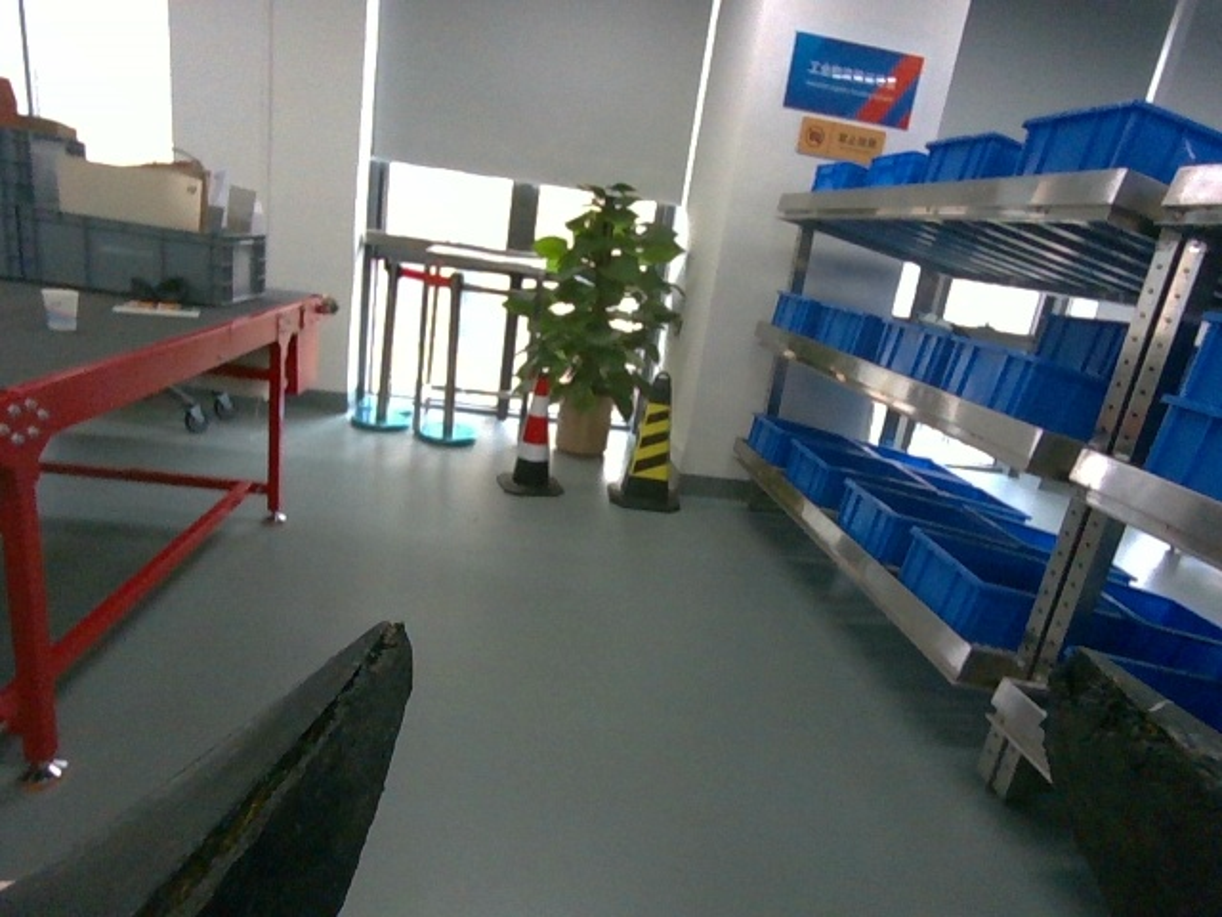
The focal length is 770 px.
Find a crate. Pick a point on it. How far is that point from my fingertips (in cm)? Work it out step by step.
Where the fingertips would meet: pixel (695, 646), depth ≈ 10.1 cm
Crate: pixel (1142, 138), depth ≈ 158.7 cm
Ahead = object depth - fingertip depth = 158.7 - 10.1 = 148.6 cm
Right of the fingertips ≈ 106.5 cm
Down from the fingertips ≈ -72.3 cm
Total distance = sqrt(ahead^2 + right^2 + down^2) = sqrt(148.6^2 + 106.5^2 + (-72.3)^2) = 196.6 cm
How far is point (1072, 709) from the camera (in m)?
0.089
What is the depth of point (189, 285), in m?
2.391
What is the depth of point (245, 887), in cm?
7.2
